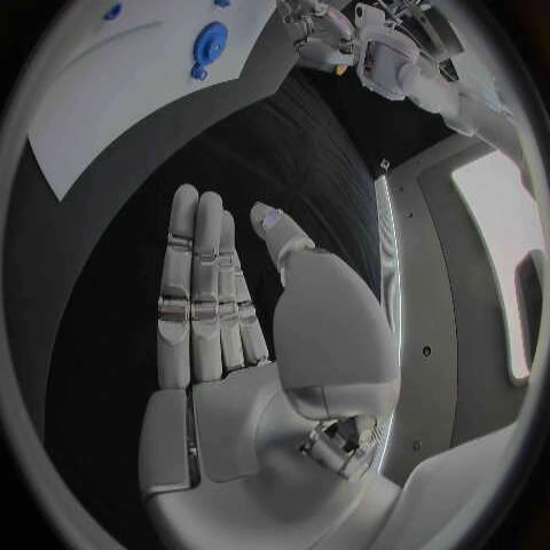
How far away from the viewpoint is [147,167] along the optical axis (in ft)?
0.713

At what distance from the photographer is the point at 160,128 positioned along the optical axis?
184 mm
